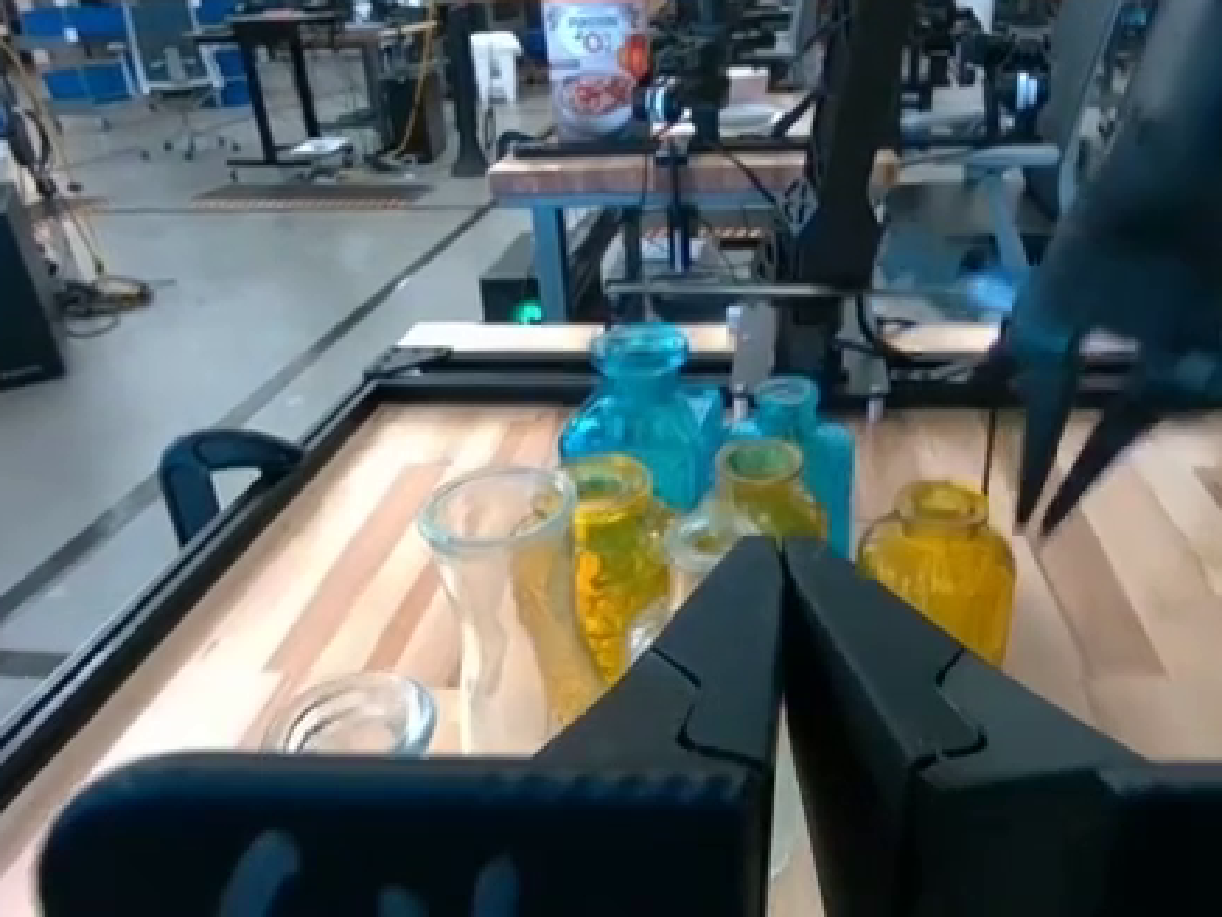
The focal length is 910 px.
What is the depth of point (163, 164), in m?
5.75
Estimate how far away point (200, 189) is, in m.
5.38
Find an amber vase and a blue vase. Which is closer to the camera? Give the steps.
Amber vase: at (937, 556), depth ≈ 33.9 cm
Blue vase: at (646, 413), depth ≈ 42.4 cm
Compare the depths: 33.9 < 42.4
Closer to the camera: amber vase
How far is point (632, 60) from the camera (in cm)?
176.7
